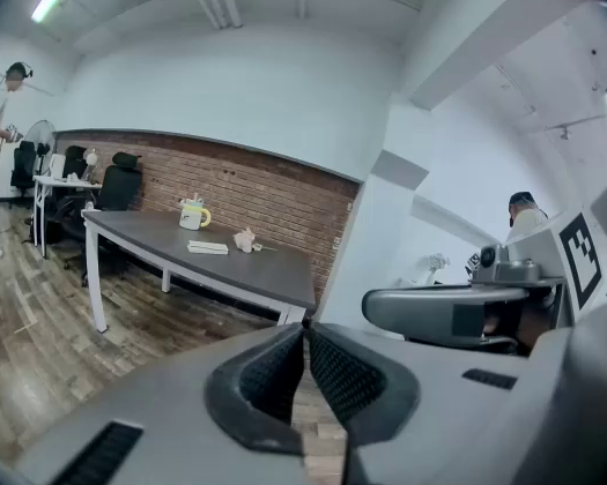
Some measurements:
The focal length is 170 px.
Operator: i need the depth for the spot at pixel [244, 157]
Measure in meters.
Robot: around 1.36 m
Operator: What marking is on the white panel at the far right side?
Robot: It has a bold black-and-white square pattern, like a fiducial marker.
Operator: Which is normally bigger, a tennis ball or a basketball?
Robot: A basketball
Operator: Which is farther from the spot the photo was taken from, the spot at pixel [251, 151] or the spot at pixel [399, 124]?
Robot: the spot at pixel [251, 151]
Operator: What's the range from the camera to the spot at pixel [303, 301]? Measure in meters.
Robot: around 0.54 m
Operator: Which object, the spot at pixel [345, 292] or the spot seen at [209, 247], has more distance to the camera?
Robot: the spot at pixel [345, 292]
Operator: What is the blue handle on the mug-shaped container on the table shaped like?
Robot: The handle is yellow, not blue, and it's a loop.
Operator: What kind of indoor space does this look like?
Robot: An office or workspace
